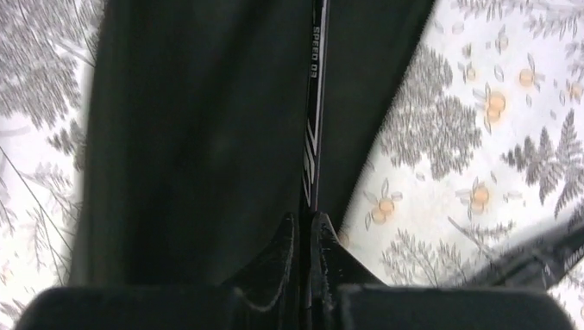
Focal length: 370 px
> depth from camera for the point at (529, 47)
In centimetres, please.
Somewhere near 22.9 centimetres.
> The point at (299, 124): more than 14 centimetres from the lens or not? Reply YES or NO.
YES.
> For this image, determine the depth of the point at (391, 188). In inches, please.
Depth: 9.1 inches.
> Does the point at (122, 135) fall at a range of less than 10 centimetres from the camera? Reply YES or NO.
NO.
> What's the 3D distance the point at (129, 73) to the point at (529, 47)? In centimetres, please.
Best guess: 24.8 centimetres.
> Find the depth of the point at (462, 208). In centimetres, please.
Around 23.1 centimetres.
